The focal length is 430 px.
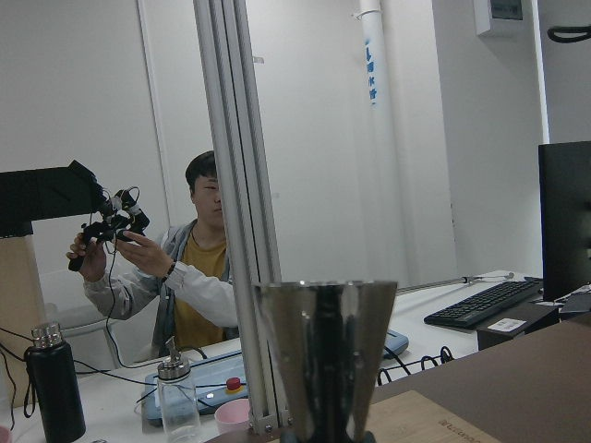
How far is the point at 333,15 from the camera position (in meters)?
2.774

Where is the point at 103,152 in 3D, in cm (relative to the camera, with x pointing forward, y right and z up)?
(225.8, -101.0, 37.5)

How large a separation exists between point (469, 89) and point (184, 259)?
5.739 feet

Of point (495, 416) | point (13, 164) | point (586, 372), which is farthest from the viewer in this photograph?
point (13, 164)

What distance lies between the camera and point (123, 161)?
7.537ft

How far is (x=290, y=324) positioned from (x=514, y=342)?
768mm

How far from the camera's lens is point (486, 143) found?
234.1 centimetres

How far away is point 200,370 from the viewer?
3.273 ft

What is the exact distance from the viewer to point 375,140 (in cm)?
259.1

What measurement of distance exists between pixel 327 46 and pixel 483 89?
3.332ft

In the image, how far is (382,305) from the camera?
12.7cm

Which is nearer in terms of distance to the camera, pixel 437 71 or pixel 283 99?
pixel 437 71

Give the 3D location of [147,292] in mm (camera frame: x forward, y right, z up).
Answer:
(1490, -516, -236)

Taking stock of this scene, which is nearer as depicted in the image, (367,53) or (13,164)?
(13,164)

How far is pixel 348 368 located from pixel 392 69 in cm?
257.9

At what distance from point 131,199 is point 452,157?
1698mm

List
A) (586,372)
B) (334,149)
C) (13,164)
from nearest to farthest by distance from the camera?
(586,372), (13,164), (334,149)

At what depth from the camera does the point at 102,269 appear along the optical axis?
1231 millimetres

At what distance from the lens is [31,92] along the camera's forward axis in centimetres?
211.5

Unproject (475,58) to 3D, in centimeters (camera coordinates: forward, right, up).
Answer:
(228.6, 95.4, 88.3)

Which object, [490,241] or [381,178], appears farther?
[381,178]

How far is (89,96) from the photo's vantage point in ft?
7.295

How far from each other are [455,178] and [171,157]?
1548 mm
